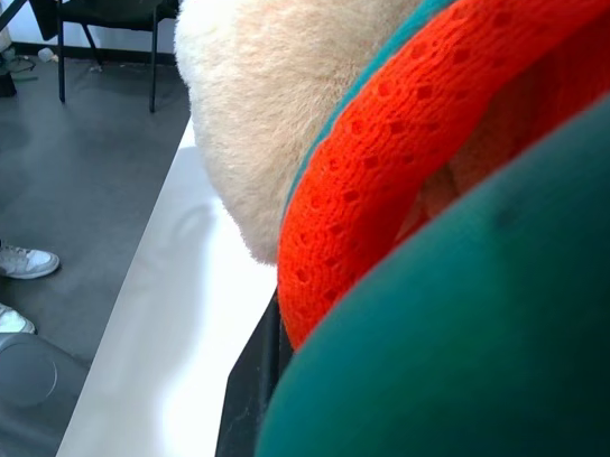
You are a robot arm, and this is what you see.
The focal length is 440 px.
<question>What is the depth value of the spot at (251,229)?</question>
<answer>82 millimeters.</answer>
<question>What distance separates the spot at (5,413) from the camera?</question>
<answer>306 millimeters.</answer>
<question>Give me the range from the camera to the spot at (347,347).</question>
<answer>60 millimeters.</answer>
<question>Find the difference in distance from the camera, the spot at (102,361) versus the spot at (267,364).</question>
<answer>253 millimeters.</answer>
